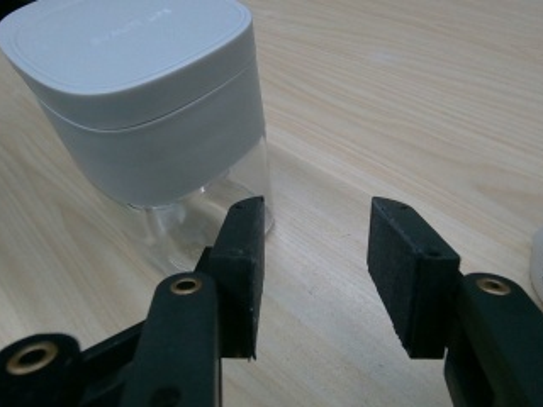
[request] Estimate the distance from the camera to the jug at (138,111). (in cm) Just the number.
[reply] 11.1
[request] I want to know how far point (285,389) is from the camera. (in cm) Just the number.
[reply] 15.4
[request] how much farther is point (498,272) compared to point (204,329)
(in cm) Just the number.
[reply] 12.4
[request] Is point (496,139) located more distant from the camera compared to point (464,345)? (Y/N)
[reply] Y
